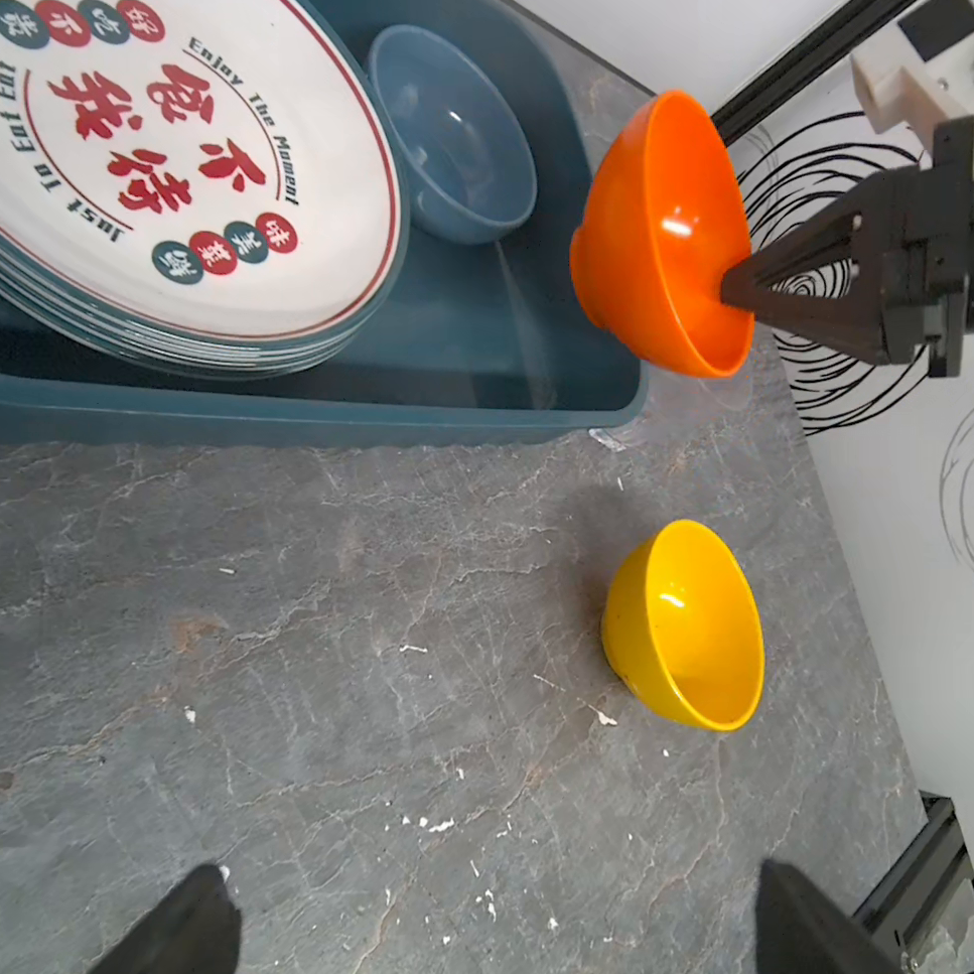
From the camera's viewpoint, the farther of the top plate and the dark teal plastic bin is the dark teal plastic bin.
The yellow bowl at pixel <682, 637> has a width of 4.4 in.
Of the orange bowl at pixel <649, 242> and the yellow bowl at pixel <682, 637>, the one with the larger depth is the yellow bowl.
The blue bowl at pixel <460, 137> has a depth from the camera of 16.4 in.
